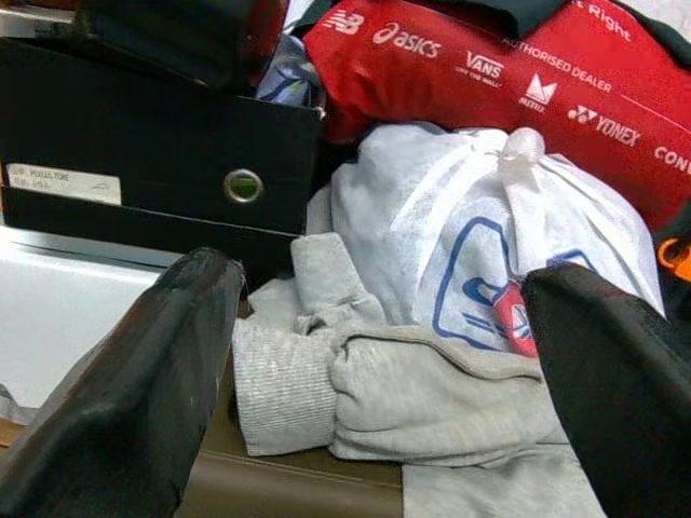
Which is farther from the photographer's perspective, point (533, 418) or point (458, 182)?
point (458, 182)

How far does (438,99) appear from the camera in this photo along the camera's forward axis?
0.39 meters

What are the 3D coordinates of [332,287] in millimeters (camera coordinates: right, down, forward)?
(-9, 21, 292)

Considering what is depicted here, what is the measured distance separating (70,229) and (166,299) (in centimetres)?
28.0

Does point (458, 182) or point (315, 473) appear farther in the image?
point (458, 182)

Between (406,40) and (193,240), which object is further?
(406,40)

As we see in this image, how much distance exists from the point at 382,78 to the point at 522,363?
270 millimetres

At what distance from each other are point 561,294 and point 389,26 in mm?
356

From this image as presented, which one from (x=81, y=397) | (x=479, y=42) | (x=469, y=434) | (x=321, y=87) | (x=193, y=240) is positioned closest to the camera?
(x=81, y=397)

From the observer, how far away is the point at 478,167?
0.35m

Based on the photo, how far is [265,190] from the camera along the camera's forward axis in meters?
0.30

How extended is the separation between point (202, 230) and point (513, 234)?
0.722 ft

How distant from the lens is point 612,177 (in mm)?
394

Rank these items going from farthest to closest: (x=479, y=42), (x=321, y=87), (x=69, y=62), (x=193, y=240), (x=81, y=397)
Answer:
(x=321, y=87) > (x=479, y=42) > (x=193, y=240) > (x=69, y=62) > (x=81, y=397)

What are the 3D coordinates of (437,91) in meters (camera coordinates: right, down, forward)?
(0.082, -0.146, 0.387)

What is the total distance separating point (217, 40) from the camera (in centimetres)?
23.3

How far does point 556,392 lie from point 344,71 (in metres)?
0.37

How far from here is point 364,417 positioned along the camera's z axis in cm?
19.8

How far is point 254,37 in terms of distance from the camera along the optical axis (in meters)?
0.25

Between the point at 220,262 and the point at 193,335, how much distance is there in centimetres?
2.1

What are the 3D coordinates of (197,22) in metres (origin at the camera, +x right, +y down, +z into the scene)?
(-0.078, -0.123, 0.228)

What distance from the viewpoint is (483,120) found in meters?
0.39

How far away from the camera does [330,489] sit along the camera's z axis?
21.8 cm
